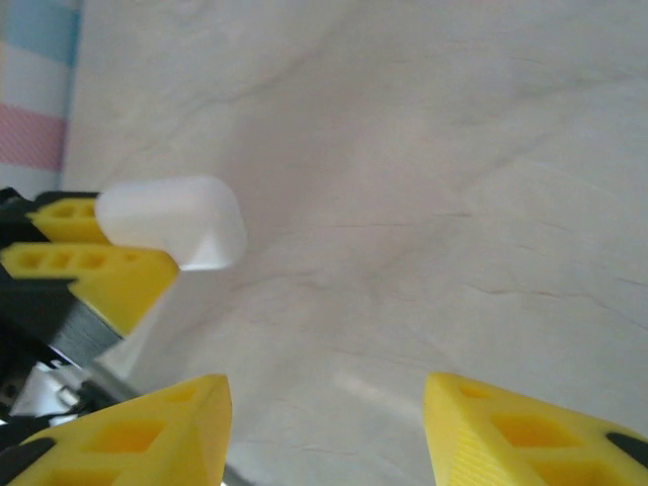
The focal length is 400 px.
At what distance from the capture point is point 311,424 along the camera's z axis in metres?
0.330

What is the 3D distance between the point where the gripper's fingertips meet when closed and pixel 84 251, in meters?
0.127

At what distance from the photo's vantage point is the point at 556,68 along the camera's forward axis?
0.767ft

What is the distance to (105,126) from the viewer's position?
1.793 feet

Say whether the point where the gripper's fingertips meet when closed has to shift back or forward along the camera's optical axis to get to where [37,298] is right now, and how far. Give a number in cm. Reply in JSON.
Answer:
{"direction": "forward", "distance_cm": 5.9}

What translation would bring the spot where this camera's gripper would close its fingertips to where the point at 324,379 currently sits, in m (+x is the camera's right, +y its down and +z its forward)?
(0.003, 0.075, 0.231)

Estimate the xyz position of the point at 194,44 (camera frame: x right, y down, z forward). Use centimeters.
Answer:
(-13.7, -22.1, 43.5)

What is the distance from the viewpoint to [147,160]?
484mm

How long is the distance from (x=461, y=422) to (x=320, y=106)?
0.303 meters

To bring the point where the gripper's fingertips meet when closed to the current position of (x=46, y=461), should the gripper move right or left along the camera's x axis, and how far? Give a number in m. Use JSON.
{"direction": "left", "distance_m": 0.042}

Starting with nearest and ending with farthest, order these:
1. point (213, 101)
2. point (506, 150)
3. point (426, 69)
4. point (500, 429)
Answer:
1. point (500, 429)
2. point (506, 150)
3. point (426, 69)
4. point (213, 101)

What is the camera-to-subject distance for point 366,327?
11.94 inches

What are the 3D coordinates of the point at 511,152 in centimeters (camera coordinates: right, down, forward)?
(12.0, -5.7, 24.7)

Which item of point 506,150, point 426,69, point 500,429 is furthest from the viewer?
point 426,69

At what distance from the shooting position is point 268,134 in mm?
367

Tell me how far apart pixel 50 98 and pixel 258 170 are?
49.2cm

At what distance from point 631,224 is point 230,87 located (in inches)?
13.84

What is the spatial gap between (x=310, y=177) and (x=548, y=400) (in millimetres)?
231

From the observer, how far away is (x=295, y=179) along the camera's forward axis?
348 mm

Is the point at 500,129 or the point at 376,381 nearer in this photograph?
the point at 500,129

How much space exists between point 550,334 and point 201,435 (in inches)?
8.82

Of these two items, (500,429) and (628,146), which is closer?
(500,429)

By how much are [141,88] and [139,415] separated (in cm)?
51.9

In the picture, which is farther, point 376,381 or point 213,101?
point 213,101

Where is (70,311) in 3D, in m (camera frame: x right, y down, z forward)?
(-0.099, 0.027, 0.157)

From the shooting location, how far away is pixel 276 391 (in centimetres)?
35.3

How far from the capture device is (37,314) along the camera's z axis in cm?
15.7
